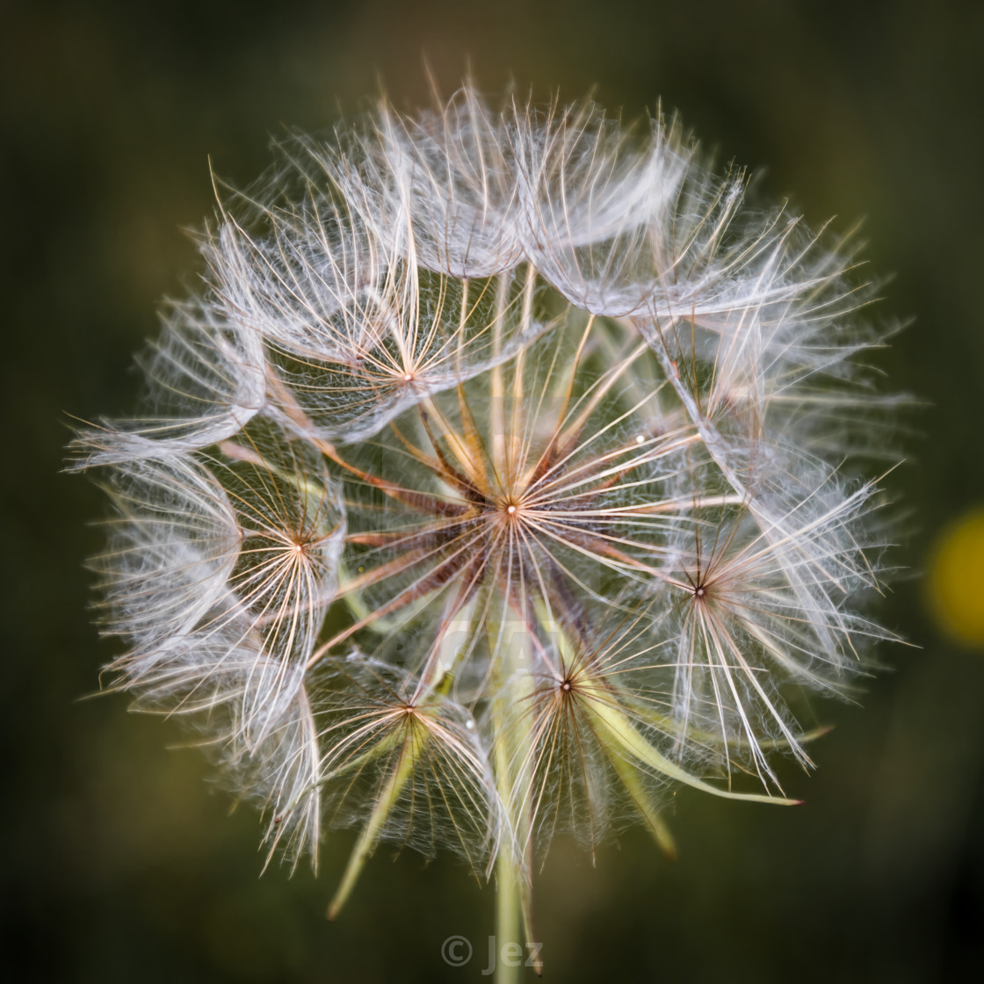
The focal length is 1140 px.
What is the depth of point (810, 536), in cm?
10.5
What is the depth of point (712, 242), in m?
0.108
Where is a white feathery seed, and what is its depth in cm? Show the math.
Position in the image: (498, 487)
Opposite edges: (120, 688), (864, 280)
Span in pixels = √((864 − 120)² + (688 − 280)²) = 849 px
Real span ≈ 8.0 cm
Distance = focal length × real span / span in pixels = 1140 × 8.0 / 849 = 10.7 cm
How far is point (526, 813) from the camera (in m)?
0.104
